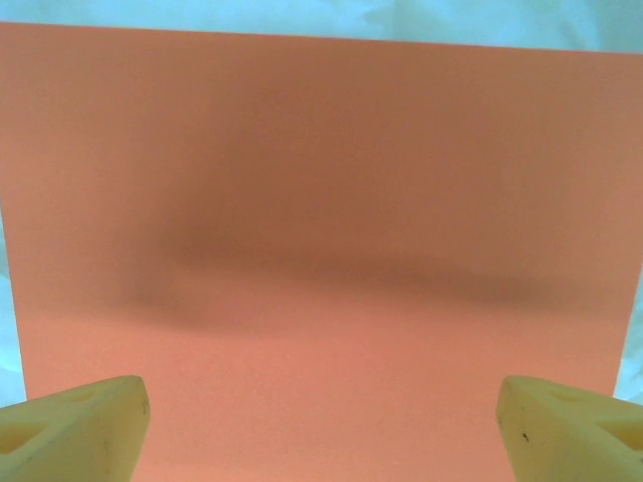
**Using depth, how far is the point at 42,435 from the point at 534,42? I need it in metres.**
0.142 metres or so.

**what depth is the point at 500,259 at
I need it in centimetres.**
The depth is 12.0 centimetres.

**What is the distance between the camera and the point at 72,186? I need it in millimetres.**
Approximately 109 millimetres.

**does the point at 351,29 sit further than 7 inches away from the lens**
no

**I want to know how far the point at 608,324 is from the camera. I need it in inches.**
It's about 5.0 inches away.

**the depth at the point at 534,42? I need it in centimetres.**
Roughly 10.6 centimetres.

